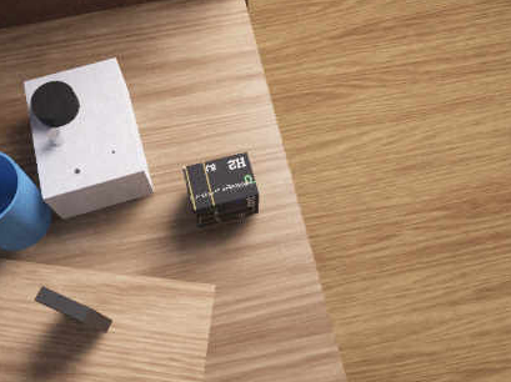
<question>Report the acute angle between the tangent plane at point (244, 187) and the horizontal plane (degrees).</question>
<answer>0</answer>
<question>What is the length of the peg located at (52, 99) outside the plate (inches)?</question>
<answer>0.7</answer>
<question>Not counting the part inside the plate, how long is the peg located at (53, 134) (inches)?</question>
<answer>0.7</answer>
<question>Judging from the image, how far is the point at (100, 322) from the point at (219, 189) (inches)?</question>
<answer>7.1</answer>
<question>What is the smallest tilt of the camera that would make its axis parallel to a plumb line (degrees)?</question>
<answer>21</answer>
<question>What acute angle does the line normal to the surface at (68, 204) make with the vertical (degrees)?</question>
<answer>90</answer>
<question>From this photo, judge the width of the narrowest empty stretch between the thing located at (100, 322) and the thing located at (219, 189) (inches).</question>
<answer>5.3</answer>
